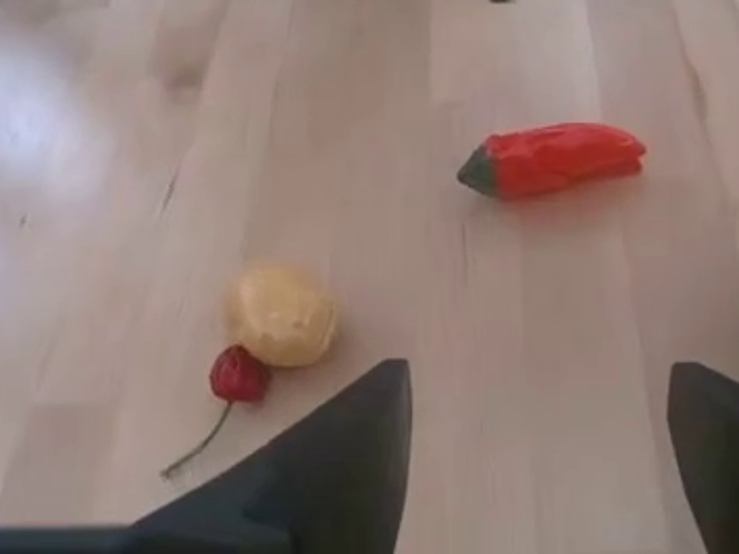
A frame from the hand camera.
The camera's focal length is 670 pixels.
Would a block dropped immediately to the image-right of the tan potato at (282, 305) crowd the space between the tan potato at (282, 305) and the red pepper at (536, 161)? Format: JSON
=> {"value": "yes"}
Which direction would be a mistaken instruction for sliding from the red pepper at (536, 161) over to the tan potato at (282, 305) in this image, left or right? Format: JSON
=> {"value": "right"}
